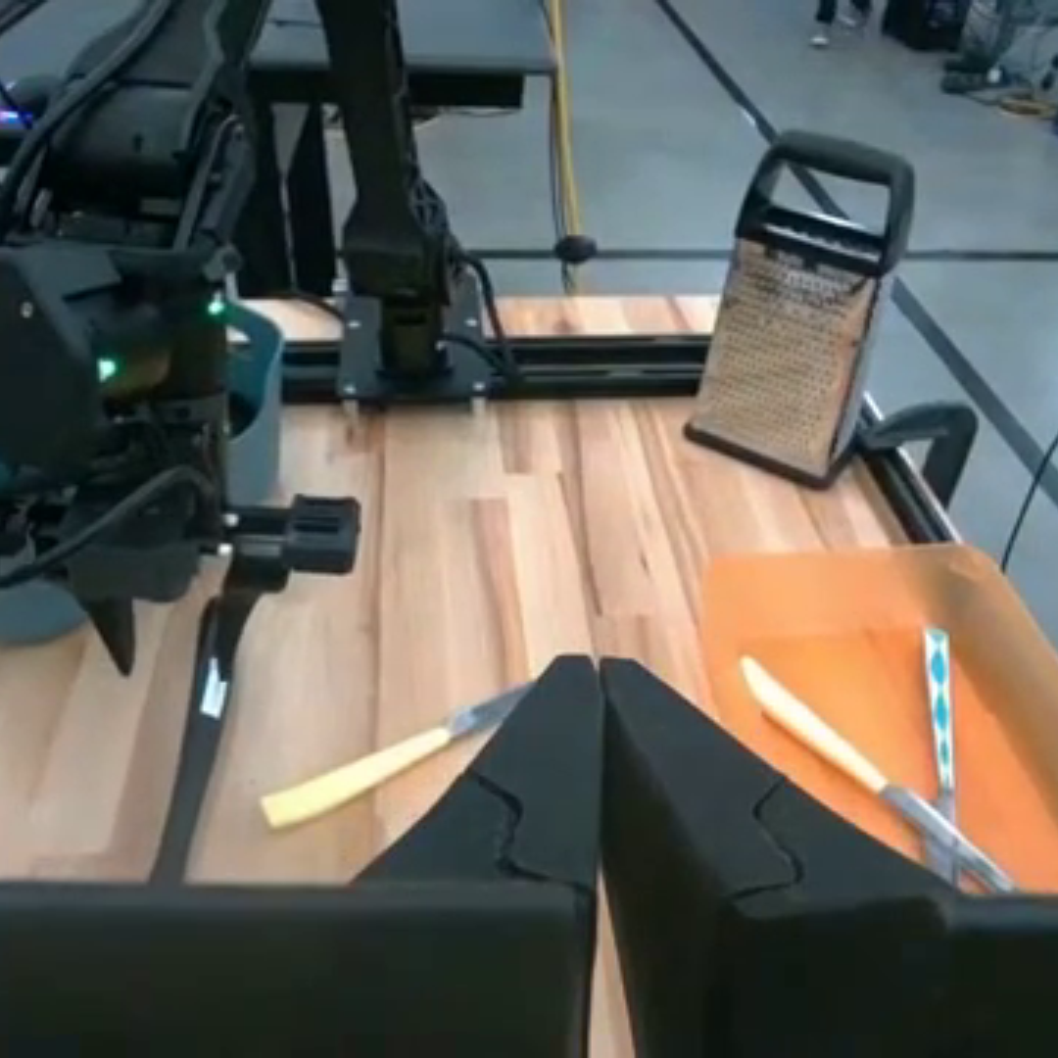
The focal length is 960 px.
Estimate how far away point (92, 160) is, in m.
0.381
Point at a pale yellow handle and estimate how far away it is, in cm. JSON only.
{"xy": [295, 806], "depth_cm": 51.0}
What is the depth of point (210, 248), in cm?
38.1
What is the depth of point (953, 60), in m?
4.579
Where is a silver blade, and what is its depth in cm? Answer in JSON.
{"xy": [471, 715], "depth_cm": 56.7}
